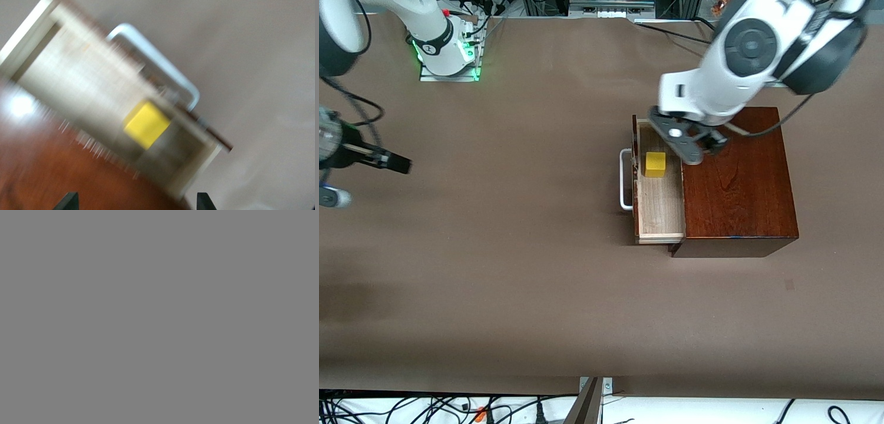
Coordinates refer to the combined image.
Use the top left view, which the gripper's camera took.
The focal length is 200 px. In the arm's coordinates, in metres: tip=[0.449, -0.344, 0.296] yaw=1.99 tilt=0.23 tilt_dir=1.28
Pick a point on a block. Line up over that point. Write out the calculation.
Block: at (146, 124)
Where the gripper would land: (125, 133)
Gap right in the picture ≈ 0.032 m
Gap up in the picture ≈ 0.022 m
Picture right, in the arm's axes = (cos(yaw), sin(yaw)) = (cos(1.99), sin(1.99)) = (-0.407, 0.913)
Picture up, in the arm's axes = (-sin(yaw), cos(yaw)) = (-0.913, -0.407)
Move = gap right · picture right + gap up · picture up = 0.032 · (-0.407, 0.913) + 0.022 · (-0.913, -0.407) = (-0.033, 0.020) m
Target = tip + move = (0.449, -0.344) + (-0.033, 0.020) = (0.416, -0.324) m
Distance to move = √((-0.033)² + 0.020²) = 0.039 m
Lined up before moving (within 0.02 m)? 0.039 ≥ 0.02, so no
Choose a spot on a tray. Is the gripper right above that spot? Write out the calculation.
Tray: at (76, 82)
Where the gripper would land: (125, 133)
Gap right in the picture ≈ -0.070 m
Gap up in the picture ≈ 0.087 m
Picture right, in the arm's axes = (cos(yaw), sin(yaw)) = (cos(1.99), sin(1.99)) = (-0.407, 0.913)
Picture up, in the arm's axes = (-sin(yaw), cos(yaw)) = (-0.913, -0.407)
Move = gap right · picture right + gap up · picture up = -0.070 · (-0.407, 0.913) + 0.087 · (-0.913, -0.407) = (-0.051, -0.099) m
Target = tip + move = (0.449, -0.344) + (-0.051, -0.099) = (0.398, -0.443) m
Distance to move = √((-0.051)² + (-0.099)²) = 0.111 m
Lined up (within 0.02 m)? 0.111 ≥ 0.02, so no
